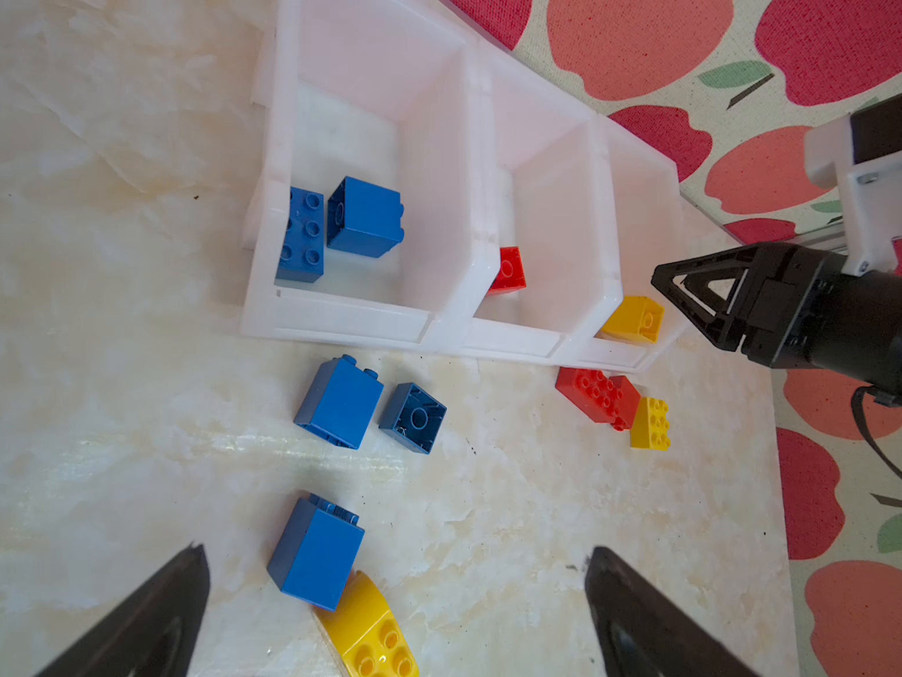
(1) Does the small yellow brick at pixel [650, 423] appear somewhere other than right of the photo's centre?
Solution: No
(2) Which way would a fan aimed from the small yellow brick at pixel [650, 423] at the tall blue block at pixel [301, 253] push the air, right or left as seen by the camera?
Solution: Left
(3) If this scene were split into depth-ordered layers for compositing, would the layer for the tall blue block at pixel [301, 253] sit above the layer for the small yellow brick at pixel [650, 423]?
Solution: Yes
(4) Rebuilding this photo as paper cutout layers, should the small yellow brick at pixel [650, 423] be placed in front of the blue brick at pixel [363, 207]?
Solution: No
